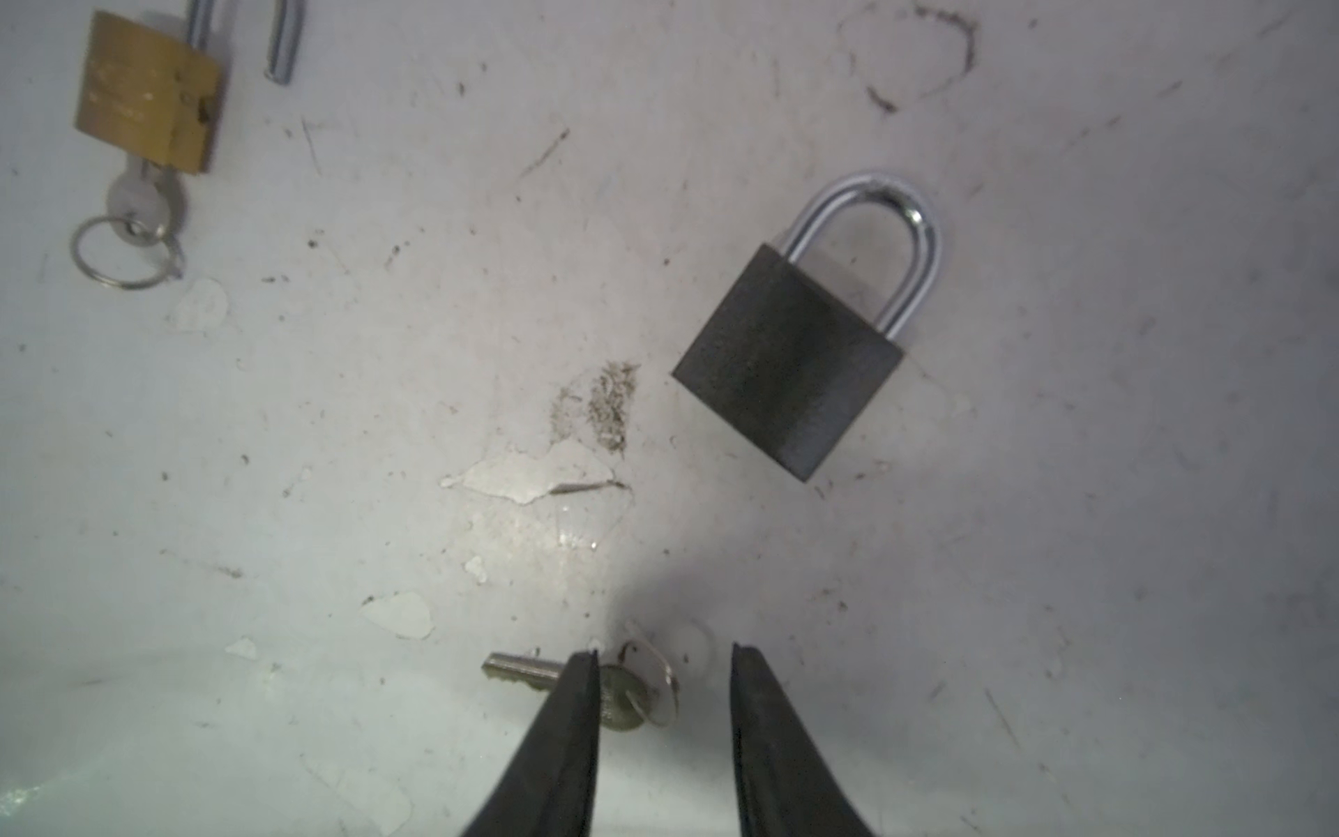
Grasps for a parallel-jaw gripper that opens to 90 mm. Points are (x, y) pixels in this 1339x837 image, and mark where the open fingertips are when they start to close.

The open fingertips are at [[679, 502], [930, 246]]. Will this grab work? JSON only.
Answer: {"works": true}

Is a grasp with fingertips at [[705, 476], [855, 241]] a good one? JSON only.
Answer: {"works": true}

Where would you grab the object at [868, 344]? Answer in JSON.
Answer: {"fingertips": [[669, 275], [893, 455]]}

